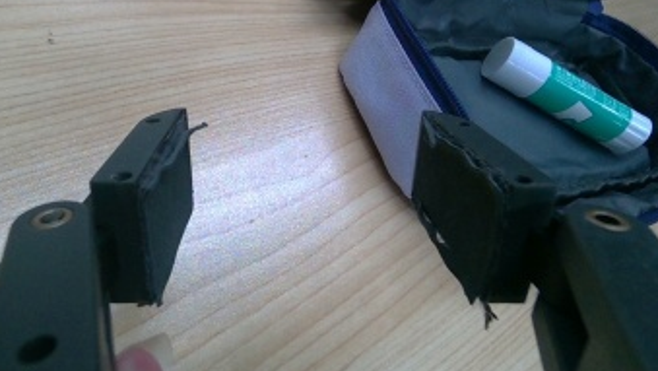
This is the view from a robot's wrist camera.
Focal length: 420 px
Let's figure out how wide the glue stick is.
2.5 centimeters
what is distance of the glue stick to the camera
23.1 centimeters
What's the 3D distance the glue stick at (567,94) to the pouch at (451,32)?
7.1 centimeters
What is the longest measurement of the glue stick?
10.0 centimeters
